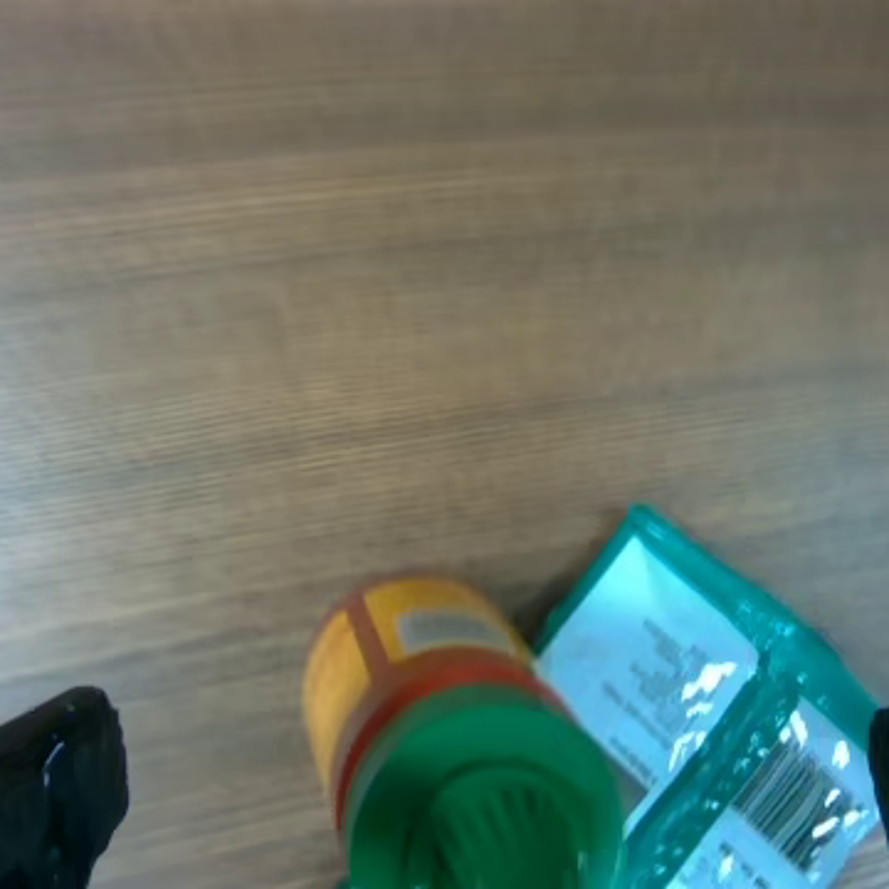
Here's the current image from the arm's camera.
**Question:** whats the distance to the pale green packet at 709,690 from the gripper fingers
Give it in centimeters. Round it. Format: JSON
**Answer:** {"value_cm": 19}

